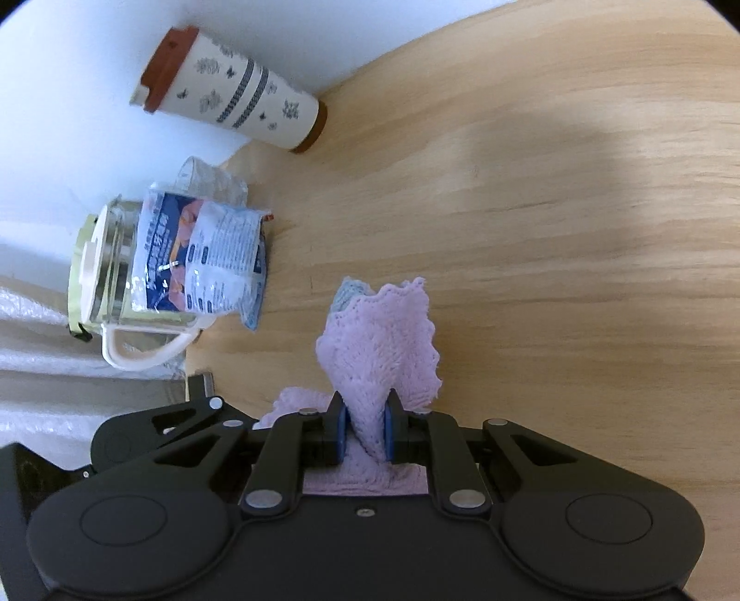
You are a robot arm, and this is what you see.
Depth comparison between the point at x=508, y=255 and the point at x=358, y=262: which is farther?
point at x=358, y=262
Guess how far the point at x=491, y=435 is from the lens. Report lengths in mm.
80
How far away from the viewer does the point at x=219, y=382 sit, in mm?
427
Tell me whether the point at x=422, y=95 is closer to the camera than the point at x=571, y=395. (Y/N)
N.
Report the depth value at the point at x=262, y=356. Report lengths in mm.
355
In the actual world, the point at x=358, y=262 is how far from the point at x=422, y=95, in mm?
148
